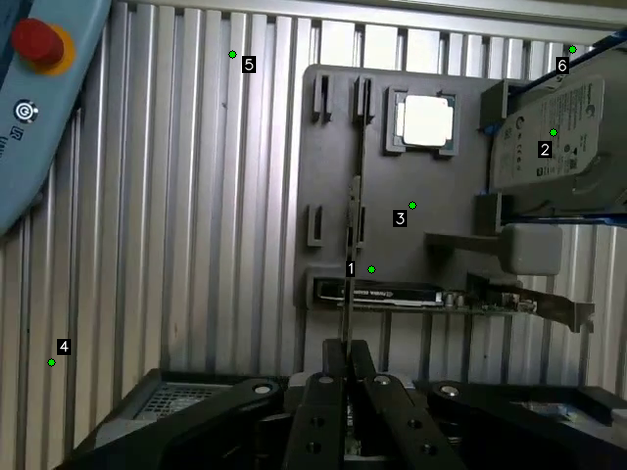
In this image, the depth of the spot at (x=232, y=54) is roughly 33 cm.
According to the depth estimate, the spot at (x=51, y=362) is 32 cm from the camera.
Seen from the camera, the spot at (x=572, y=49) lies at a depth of 36 cm.
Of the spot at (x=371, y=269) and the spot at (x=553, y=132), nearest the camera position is the spot at (x=553, y=132).
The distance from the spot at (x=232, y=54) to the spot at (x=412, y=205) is 20 cm.
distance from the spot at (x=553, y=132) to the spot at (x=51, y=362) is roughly 43 cm
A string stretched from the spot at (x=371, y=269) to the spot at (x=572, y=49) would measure 28 cm.
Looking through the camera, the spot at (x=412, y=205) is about 34 cm away.
